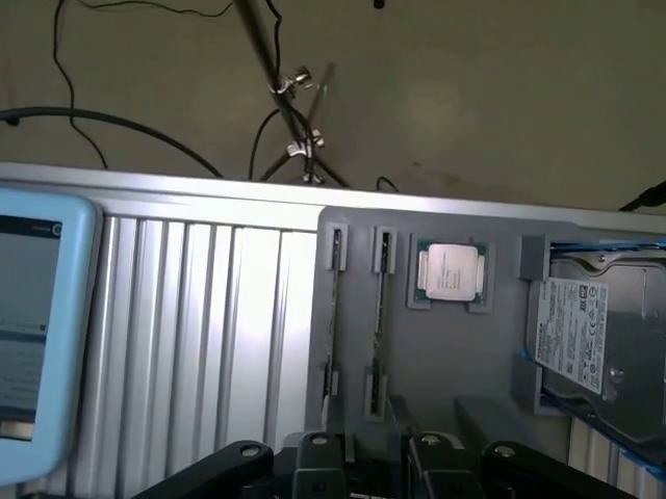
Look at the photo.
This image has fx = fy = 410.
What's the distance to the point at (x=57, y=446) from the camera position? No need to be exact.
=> 300 mm, roughly.
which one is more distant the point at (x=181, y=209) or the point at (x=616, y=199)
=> My answer is the point at (x=616, y=199).
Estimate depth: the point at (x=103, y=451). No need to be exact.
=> That's 335 mm.
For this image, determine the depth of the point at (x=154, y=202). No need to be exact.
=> Maybe 337 mm.
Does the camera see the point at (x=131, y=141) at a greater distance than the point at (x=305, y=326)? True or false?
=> True
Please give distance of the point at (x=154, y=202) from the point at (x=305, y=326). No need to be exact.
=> Around 162 mm.
